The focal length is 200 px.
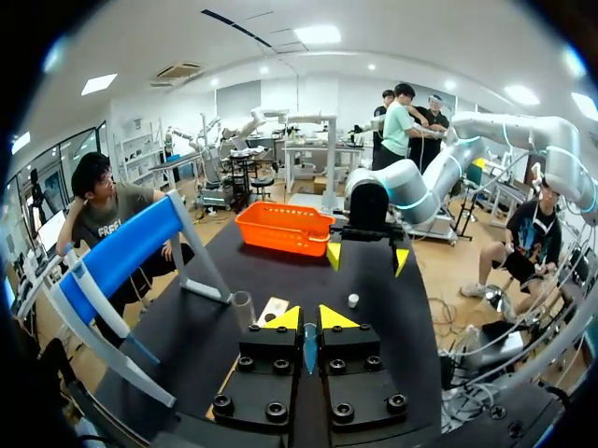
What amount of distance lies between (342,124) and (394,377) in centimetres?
523.0

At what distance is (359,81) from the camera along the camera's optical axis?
3744 millimetres

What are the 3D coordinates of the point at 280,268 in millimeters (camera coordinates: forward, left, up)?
(537, 76, -96)

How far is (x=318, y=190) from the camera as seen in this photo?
9.346 feet

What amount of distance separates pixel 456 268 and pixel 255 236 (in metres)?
1.976

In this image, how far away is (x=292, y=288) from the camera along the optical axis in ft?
1.554

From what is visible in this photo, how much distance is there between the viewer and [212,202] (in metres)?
2.544

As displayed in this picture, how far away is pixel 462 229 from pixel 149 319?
3.196 m

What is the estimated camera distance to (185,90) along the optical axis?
347.6 centimetres

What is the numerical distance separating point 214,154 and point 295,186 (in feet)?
4.800

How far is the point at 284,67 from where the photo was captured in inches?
128.87

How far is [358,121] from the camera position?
4.337m

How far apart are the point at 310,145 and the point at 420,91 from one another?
3.821 m

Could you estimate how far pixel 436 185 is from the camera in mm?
448

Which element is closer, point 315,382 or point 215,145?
point 315,382

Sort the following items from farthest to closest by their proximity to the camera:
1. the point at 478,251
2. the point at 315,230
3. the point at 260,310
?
the point at 478,251 → the point at 315,230 → the point at 260,310

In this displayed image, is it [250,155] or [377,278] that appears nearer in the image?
[377,278]

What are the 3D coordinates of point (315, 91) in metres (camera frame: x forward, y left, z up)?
(4.103, -0.177, 3.640)

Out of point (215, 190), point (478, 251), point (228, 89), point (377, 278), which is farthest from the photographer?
point (228, 89)

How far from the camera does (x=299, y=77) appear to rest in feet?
13.172

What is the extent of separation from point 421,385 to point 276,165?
2699mm

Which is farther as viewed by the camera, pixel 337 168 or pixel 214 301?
pixel 337 168

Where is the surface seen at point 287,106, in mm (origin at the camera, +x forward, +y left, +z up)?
(4539, 567, 3419)
